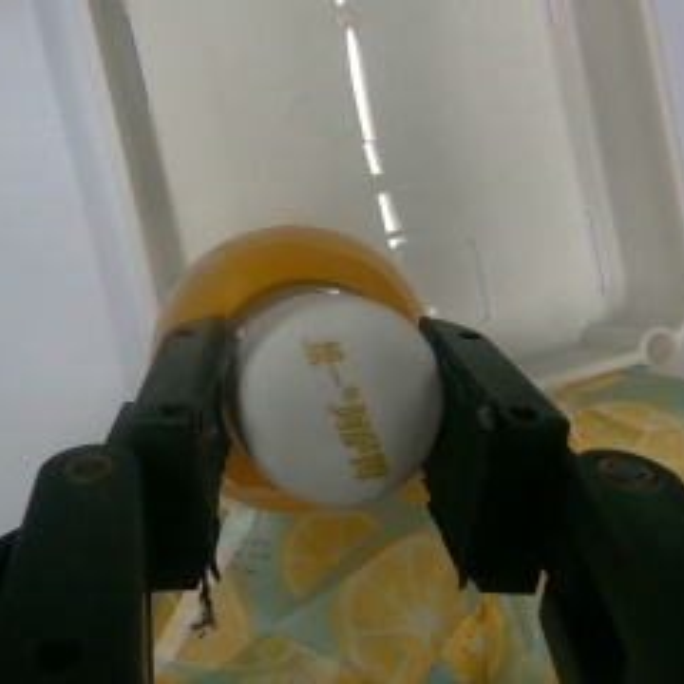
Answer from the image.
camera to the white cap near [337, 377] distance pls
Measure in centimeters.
Roughly 9.1 centimeters from the viewpoint.
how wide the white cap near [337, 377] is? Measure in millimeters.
About 31 millimeters across.
